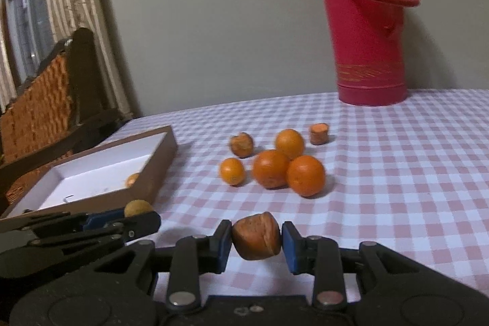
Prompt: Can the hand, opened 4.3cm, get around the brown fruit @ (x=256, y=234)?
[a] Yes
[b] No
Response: [a] Yes

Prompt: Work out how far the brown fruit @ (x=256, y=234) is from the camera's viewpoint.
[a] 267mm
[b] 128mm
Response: [b] 128mm

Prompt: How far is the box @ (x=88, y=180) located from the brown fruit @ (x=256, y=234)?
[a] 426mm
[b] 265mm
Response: [a] 426mm

